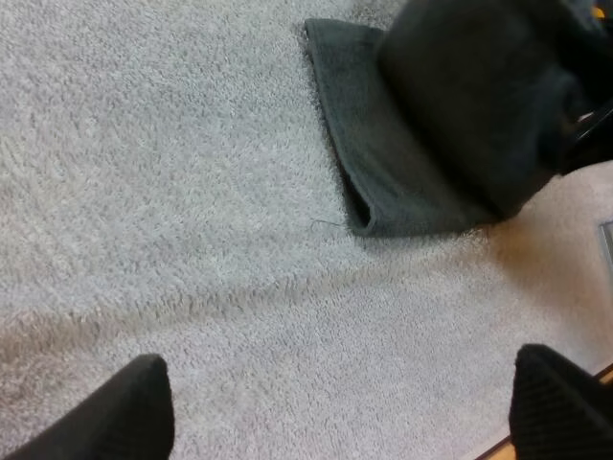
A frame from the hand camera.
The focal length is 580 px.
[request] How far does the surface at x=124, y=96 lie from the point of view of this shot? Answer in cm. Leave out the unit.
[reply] 27.8
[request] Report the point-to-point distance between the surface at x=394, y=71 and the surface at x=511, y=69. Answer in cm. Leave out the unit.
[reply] 7.4
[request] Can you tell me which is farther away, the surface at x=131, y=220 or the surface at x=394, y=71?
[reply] surface at x=394, y=71
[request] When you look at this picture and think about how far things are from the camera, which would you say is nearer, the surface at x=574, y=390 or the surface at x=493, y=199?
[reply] surface at x=574, y=390
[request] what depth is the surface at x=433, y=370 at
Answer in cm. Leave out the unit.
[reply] 37.7
